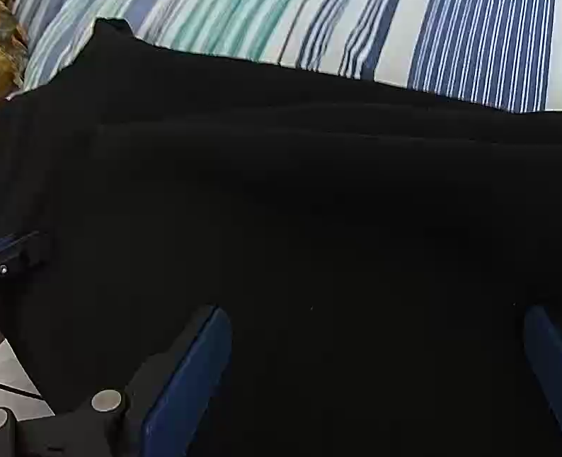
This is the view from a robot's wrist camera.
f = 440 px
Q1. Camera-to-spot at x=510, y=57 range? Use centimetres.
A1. about 12.3 centimeters

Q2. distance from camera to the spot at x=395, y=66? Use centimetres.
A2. about 15.0 centimeters

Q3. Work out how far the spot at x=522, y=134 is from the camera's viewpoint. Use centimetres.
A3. about 10.9 centimeters

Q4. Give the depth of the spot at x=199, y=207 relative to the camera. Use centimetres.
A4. about 17.7 centimeters

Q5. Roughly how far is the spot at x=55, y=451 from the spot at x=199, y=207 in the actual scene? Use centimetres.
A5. about 12.2 centimeters

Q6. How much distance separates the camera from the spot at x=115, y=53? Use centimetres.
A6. about 27.3 centimeters

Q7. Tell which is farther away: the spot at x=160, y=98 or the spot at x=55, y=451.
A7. the spot at x=160, y=98

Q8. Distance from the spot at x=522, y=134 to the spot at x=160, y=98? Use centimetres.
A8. about 18.3 centimeters

